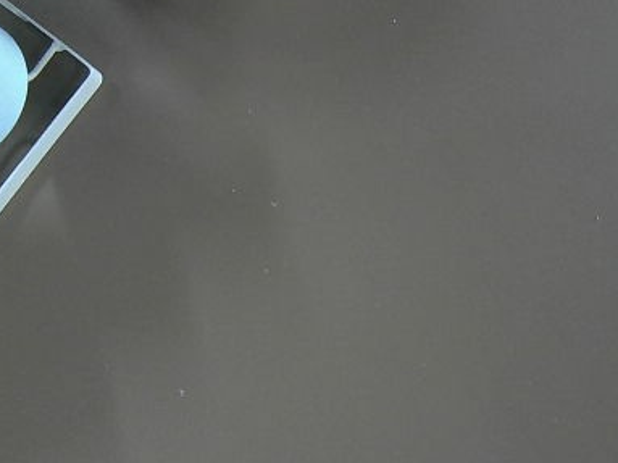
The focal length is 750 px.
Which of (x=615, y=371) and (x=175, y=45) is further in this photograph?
(x=175, y=45)

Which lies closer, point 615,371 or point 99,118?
point 615,371

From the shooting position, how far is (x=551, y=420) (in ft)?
1.203

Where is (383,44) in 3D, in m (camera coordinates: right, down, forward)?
(0.039, -0.098, 0.395)

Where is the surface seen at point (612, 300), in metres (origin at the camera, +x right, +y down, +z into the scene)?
(0.153, 0.035, 0.370)

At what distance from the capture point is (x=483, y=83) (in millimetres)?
388

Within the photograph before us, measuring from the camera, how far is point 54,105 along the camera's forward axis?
407 mm

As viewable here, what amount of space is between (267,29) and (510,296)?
188 millimetres

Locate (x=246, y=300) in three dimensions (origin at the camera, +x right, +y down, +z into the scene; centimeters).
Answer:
(-3.2, 3.6, 38.8)

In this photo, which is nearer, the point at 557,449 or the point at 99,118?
the point at 557,449

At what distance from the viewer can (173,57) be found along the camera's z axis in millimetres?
405

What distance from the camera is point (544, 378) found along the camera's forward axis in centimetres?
36.9

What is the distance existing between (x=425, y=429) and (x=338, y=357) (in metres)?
0.057

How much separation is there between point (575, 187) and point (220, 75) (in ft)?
0.635

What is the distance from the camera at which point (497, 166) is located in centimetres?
38.2

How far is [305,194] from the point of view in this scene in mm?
390

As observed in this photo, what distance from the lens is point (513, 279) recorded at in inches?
14.79

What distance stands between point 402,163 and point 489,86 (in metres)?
0.061

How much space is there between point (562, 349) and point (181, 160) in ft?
0.716

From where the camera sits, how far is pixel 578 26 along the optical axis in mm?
386

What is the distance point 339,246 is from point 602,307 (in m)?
0.136
